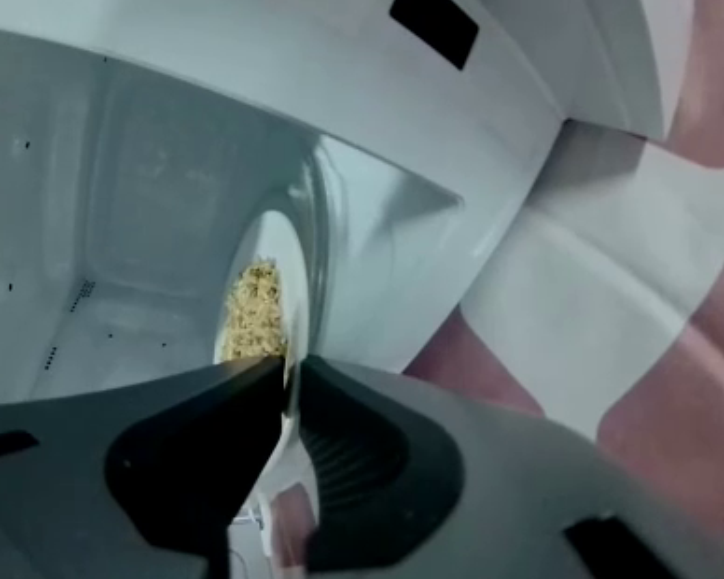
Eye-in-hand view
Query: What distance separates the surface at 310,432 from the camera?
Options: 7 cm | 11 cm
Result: 11 cm
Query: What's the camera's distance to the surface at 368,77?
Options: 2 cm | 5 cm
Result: 5 cm
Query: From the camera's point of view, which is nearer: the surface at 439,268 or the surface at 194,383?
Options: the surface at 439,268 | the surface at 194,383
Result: the surface at 194,383
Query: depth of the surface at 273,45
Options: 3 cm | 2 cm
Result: 3 cm
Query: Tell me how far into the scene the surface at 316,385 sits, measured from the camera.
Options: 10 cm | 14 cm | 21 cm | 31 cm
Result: 10 cm
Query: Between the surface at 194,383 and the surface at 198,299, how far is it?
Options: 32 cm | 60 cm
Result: 32 cm
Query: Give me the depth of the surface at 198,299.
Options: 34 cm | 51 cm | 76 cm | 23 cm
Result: 34 cm
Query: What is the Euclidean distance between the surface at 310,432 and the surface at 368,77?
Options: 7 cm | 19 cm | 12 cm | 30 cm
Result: 12 cm
